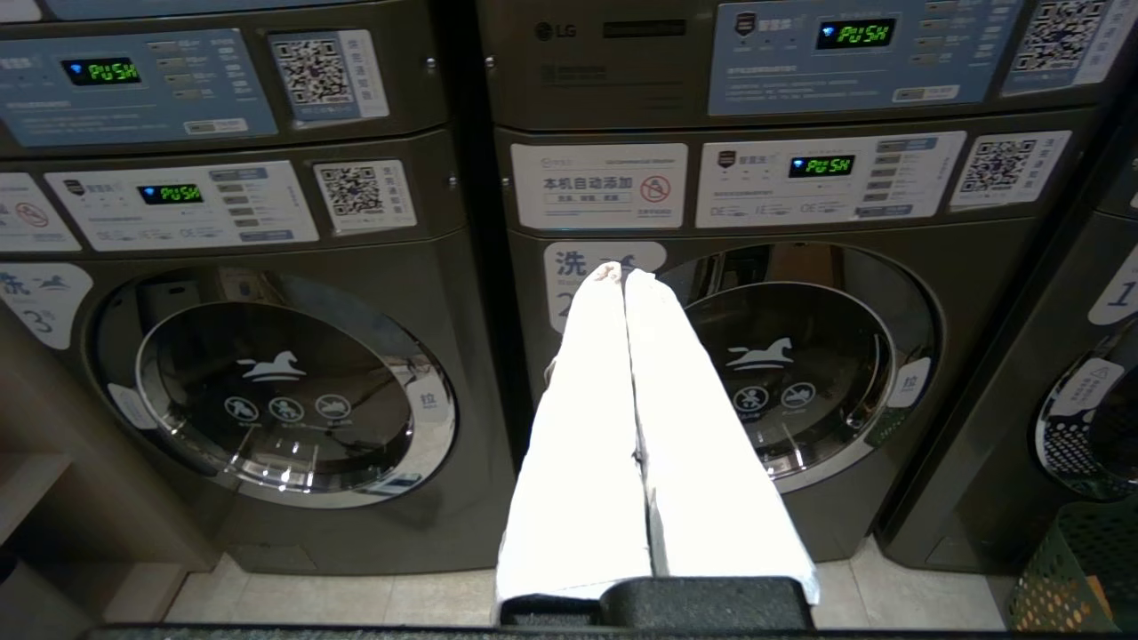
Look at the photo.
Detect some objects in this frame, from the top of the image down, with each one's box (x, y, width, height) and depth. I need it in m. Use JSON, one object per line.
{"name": "gray washing machine", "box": [478, 0, 660, 131], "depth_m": 0.574}
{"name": "gray washing machine", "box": [0, 0, 448, 157], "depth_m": 0.575}
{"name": "gray washing machine", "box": [497, 108, 600, 453], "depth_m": 0.760}
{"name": "gray washing machine", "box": [878, 124, 260, 450], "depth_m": 0.900}
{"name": "gray washing machine", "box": [0, 129, 514, 445], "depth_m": 0.837}
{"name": "green plastic basket", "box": [1007, 497, 131, 135], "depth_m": 0.989}

